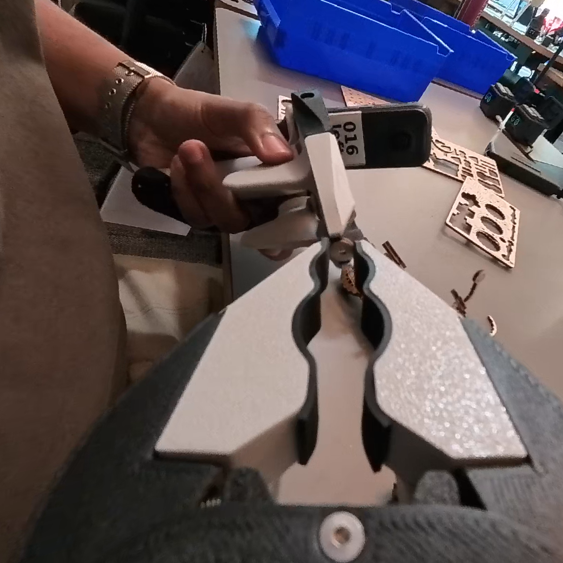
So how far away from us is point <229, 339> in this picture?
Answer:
Looks like 9.0 centimetres.
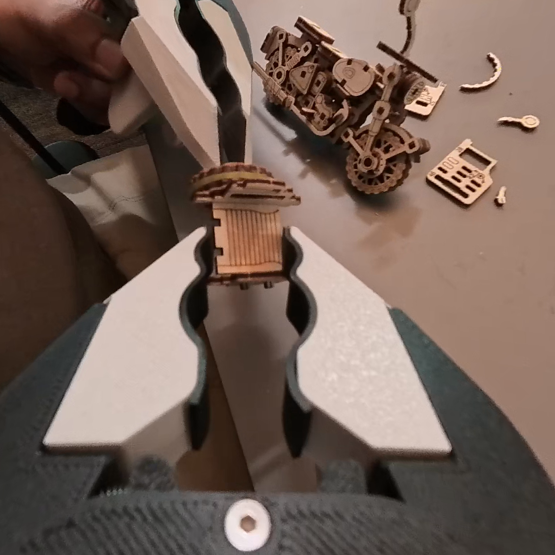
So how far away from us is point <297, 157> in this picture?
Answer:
Looks like 23.3 centimetres.
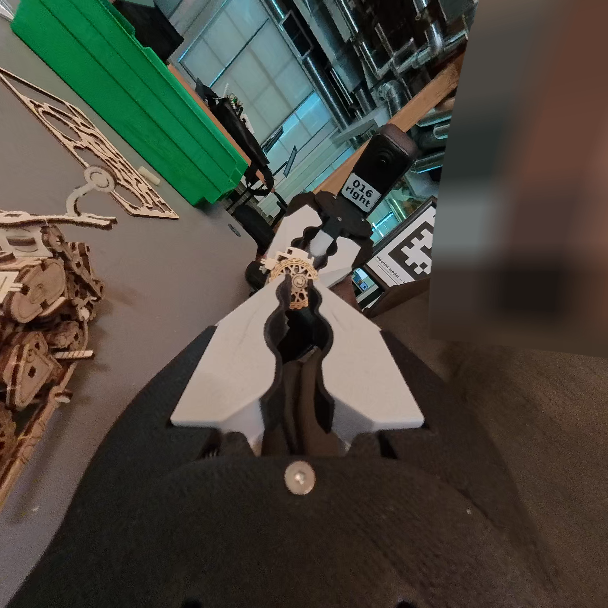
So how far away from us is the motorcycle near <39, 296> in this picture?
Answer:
Looks like 9.3 centimetres.
